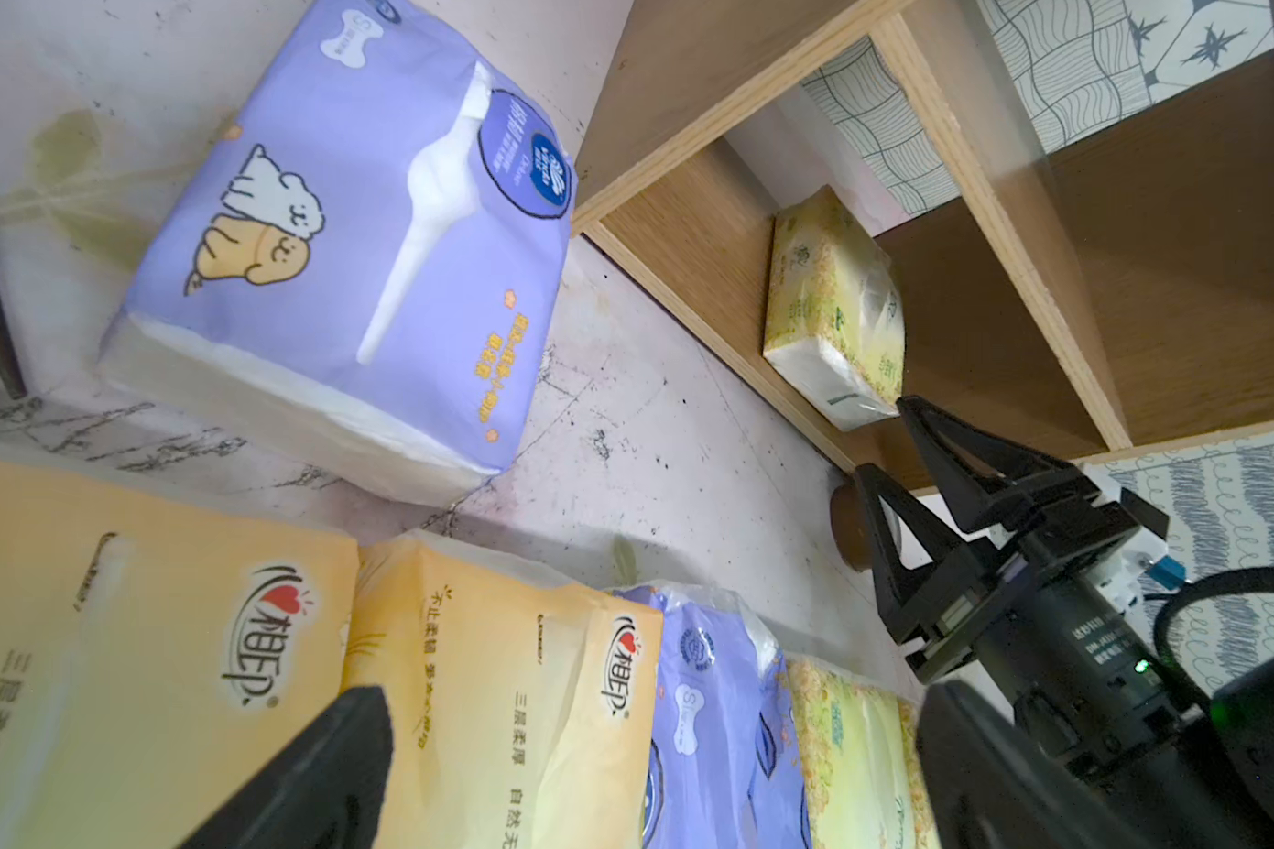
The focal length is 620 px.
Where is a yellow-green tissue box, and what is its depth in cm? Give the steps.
Position in the image: (834, 321)
Opposite edges: (829, 420), (843, 205)
Span in pixels = sqrt((843 - 829)**2 + (420 - 205)**2) = 215 px
True span ~ 13.2 cm
Depth = focal length * true span / span in pixels = 620 * 13.2 / 215 = 38.1 cm
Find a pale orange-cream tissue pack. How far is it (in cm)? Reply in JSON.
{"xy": [65, 642], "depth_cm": 11.5}
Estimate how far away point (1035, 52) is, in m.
0.65
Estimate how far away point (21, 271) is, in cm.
15.9
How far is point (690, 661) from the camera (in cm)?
23.1
